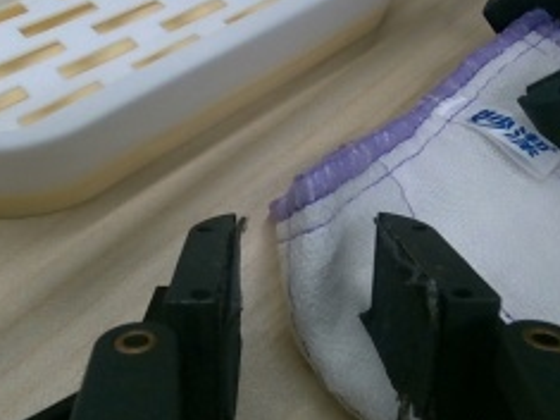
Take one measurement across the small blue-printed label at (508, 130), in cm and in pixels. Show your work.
Physical span ≈ 2.5 cm
Edge pixels: (479, 107), (554, 166)
Span in pixels = sqrt((554 - 479)^2 + (166 - 107)^2) = 95 px
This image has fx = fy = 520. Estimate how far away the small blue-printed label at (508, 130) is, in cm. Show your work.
Depth = focal length * physical span / span in pixels = 520 * 2.5 / 95 = 13.7 cm
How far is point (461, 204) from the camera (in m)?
0.115
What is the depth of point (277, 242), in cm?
12.4
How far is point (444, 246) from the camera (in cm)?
8.1
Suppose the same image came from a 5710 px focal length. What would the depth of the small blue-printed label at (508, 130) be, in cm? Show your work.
Depth = focal length * physical span / span in pixels = 5710 * 2.5 / 95 = 150.3 cm
